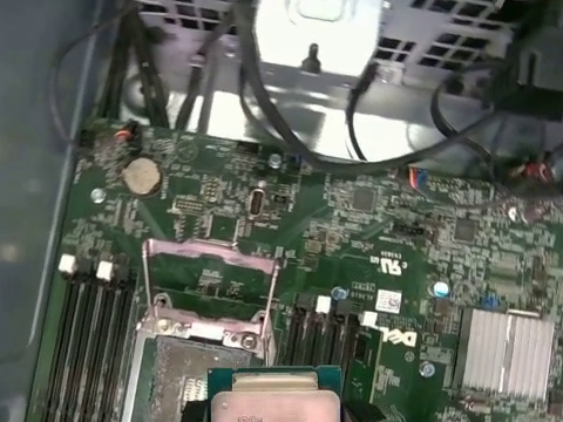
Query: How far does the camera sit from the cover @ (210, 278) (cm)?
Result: 25.3
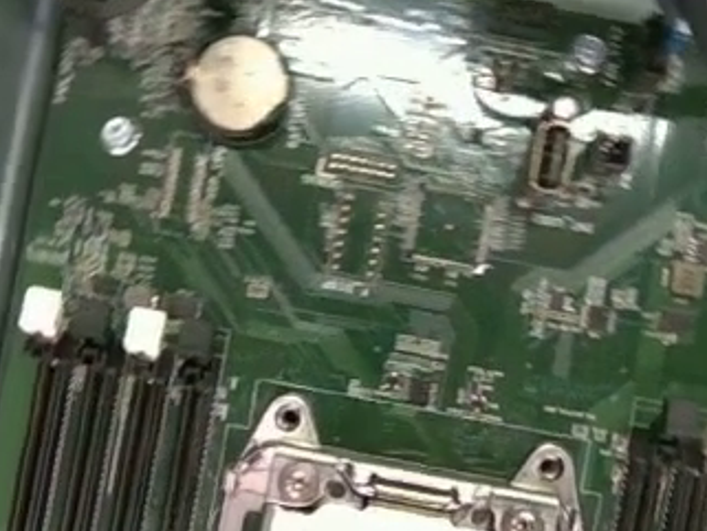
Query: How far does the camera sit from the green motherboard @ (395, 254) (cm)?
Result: 18.6
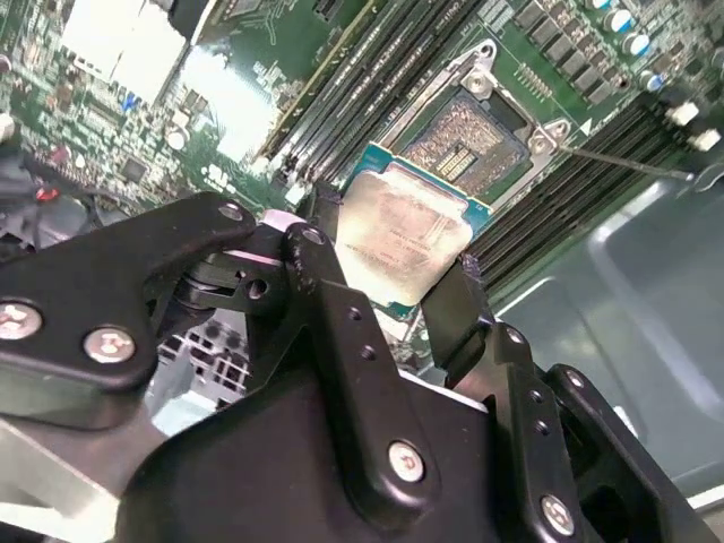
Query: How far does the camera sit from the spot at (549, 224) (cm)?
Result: 25.4
